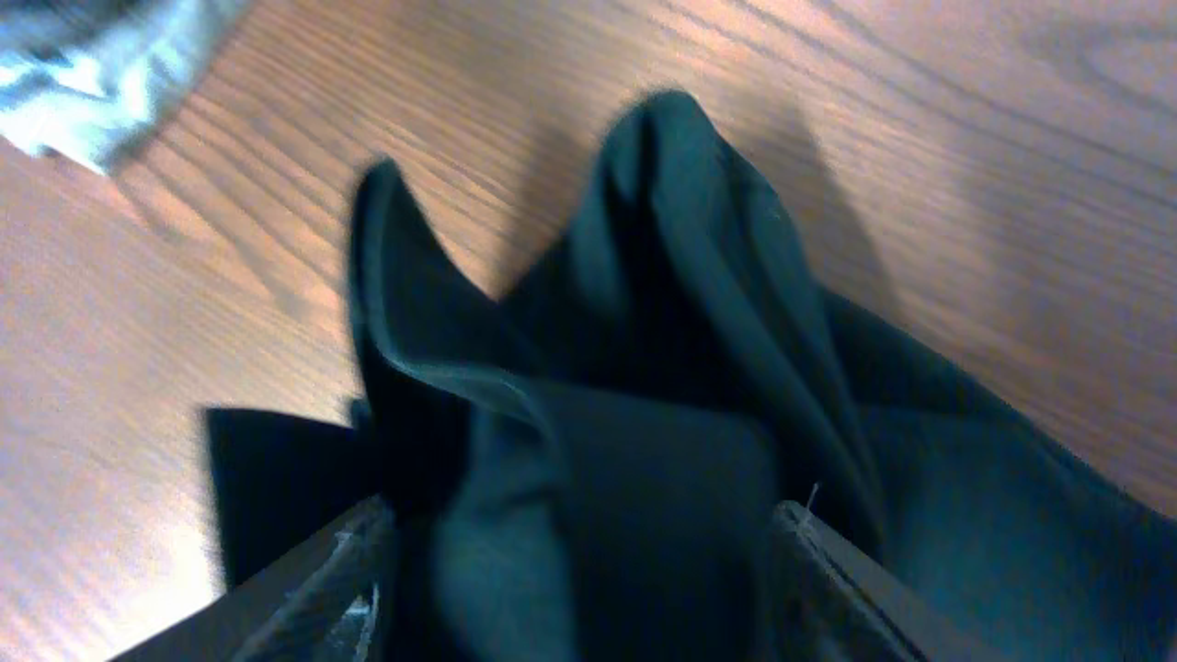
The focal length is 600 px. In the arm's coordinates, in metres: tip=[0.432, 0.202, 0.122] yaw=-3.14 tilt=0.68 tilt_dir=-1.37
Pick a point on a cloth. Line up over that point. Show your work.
Cloth: pixel (103, 61)
Going straight down, the gripper lands at: (639, 504)
Offset right in the image ≈ -0.253 m
Offset up in the image ≈ 0.201 m
Image right, in the arm's axes = (cos(yaw), sin(yaw)) = (cos(-3.14), sin(-3.14)) = (-1.000, -0.002)
Image up, in the arm's axes = (-sin(yaw), cos(yaw)) = (0.002, -1.000)
Move = offset right × image right + offset up × image up = -0.253 × (-1.000, -0.002) + 0.201 × (0.002, -1.000) = (0.253, -0.200) m
Goal = tip + move = (0.432, 0.202) + (0.253, -0.200) = (0.685, 0.002) m
Distance to move = √(0.253² + (-0.200)²) = 0.323 m
Lined up before the move (within 0.02 m)? 0.323 ≥ 0.02, so no
